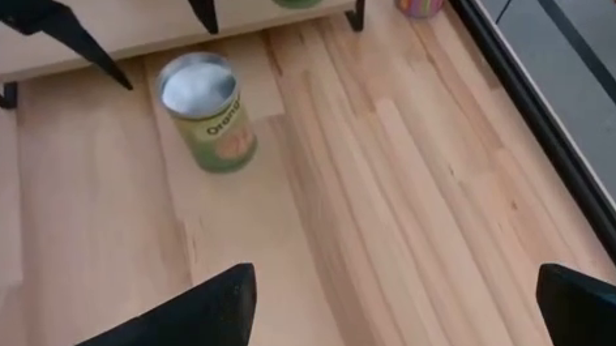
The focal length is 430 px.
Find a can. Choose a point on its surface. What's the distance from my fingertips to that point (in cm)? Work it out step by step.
Where the fingertips would meet: at (404, 279), depth ≈ 10.9 cm
Can: at (197, 80), depth ≈ 36.1 cm
Ahead = object depth - fingertip depth = 36.1 - 10.9 = 25.2 cm
Right of the fingertips ≈ -15.2 cm
Down from the fingertips ≈ -12.7 cm
Distance = √(ahead² + right² + down²) = √(25.2² + (-15.2)² + (-12.7)²) = 32.1 cm
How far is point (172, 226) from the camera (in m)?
0.41
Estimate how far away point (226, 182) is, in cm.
43.0
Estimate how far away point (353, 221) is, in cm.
42.0
